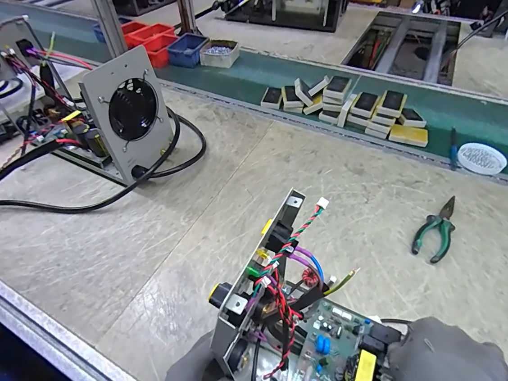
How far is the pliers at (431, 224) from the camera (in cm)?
51.2
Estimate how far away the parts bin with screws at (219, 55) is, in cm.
96.1
